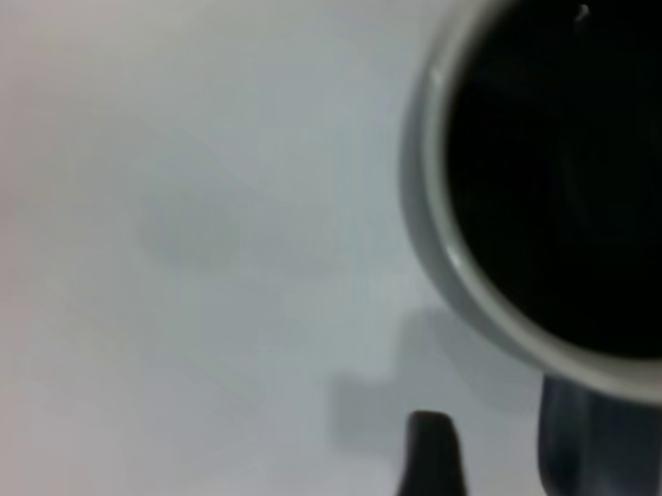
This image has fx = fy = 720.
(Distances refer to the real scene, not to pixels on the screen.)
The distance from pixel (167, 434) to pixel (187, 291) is 49 millimetres.
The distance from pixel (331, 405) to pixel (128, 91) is 120 millimetres.
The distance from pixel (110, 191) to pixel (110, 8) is 57 millimetres.
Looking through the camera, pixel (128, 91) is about 231 millimetres away.
